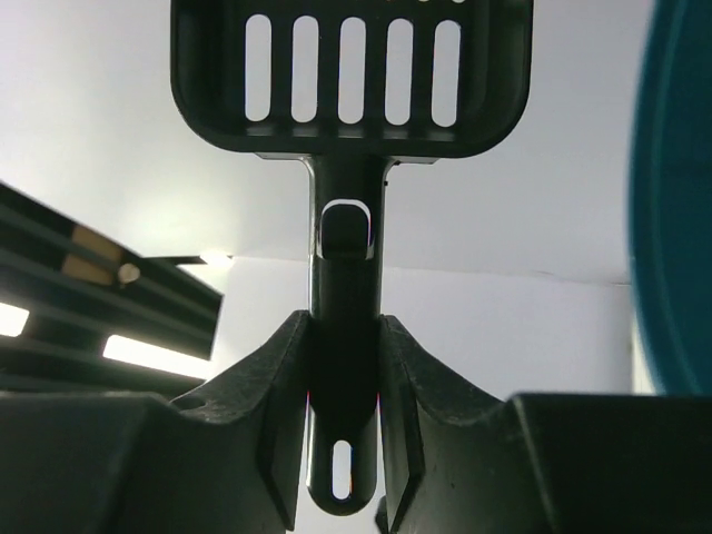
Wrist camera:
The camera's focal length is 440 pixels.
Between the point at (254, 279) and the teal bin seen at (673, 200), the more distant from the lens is the point at (254, 279).
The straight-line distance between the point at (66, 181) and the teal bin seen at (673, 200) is 98.7 centimetres.
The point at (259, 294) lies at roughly 113.4 centimetres from the camera.
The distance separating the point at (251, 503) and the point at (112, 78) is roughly 63.2 centimetres.
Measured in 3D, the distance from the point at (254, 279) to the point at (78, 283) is 163.1 centimetres.
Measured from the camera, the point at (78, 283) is 227.4 centimetres away.
